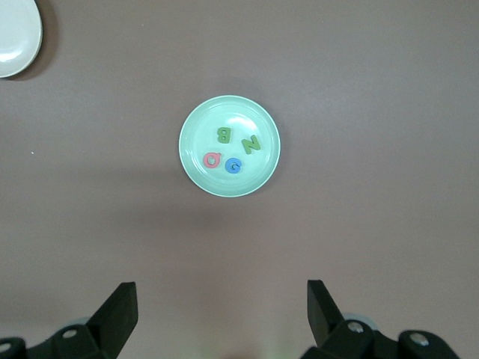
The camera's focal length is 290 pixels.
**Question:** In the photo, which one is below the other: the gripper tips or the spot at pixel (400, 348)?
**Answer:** the spot at pixel (400, 348)

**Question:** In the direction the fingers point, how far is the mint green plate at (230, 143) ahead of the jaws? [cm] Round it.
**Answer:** 43

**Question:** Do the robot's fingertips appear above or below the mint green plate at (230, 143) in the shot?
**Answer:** below

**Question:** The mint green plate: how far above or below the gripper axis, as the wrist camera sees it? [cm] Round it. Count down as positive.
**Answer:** -8

